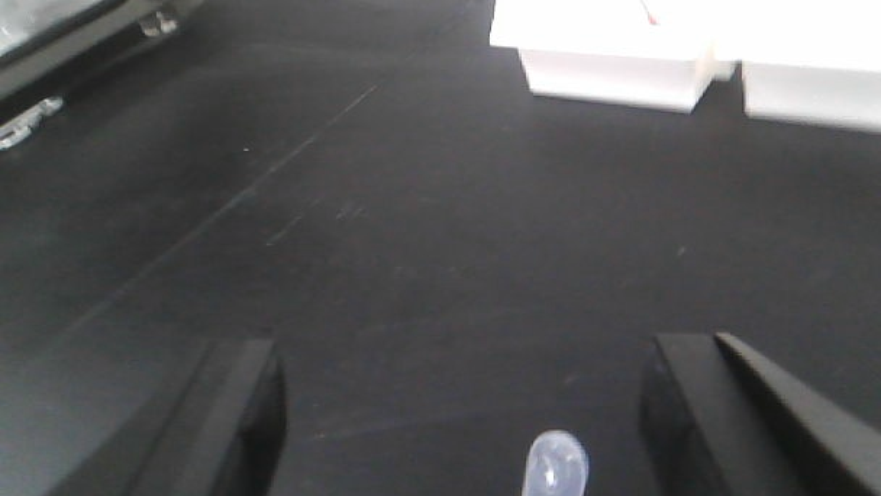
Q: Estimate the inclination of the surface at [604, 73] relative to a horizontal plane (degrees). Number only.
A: 74
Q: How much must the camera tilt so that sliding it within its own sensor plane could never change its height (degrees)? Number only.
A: 51
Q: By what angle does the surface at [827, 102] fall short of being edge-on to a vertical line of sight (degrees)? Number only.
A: 15
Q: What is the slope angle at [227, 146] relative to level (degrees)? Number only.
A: 0
